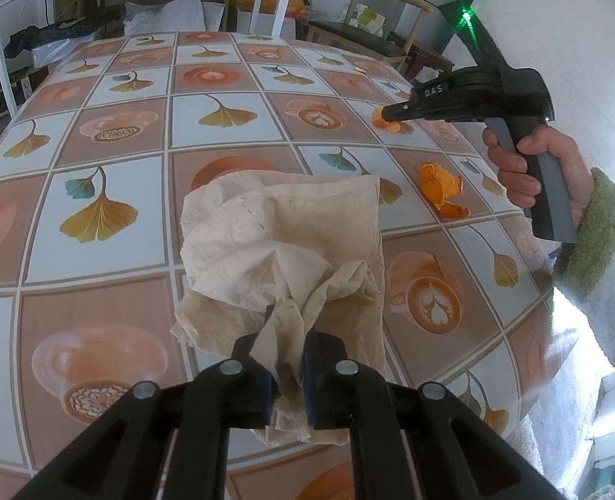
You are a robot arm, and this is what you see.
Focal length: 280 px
<question>How far does the tablecloth at pixel [115, 247] lie from the point of view of this shot? No need to be exact. Write numbers in words.</question>
<answer>Thirteen centimetres</answer>
<question>Give me the range from the camera to pixel [251, 137]. No need to be exact. Write numbers in words.</question>
<answer>Twenty-one centimetres</answer>
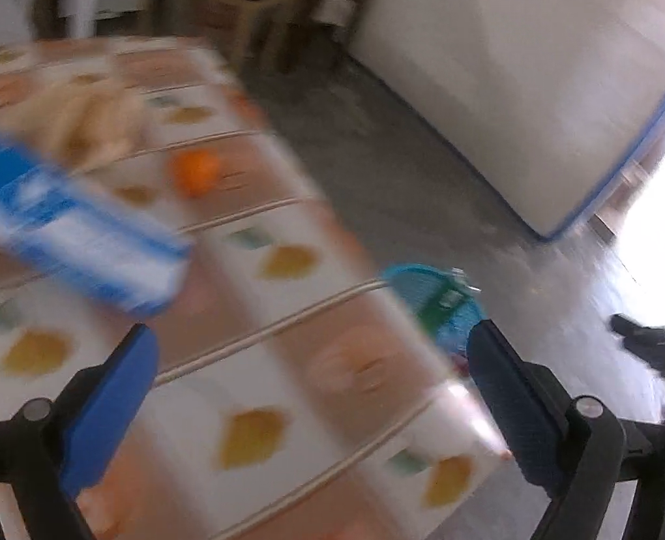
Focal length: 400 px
<question>How far does the fruit-patterned cloth at pixel [248, 430] lie from the point of view of this shot? No need to be exact. Write numbers in words.</question>
<answer>Twenty-two centimetres</answer>
<question>Give me the range from the camera to pixel [182, 522]. No need to be exact. Write numbers in words.</question>
<answer>Seventeen centimetres</answer>
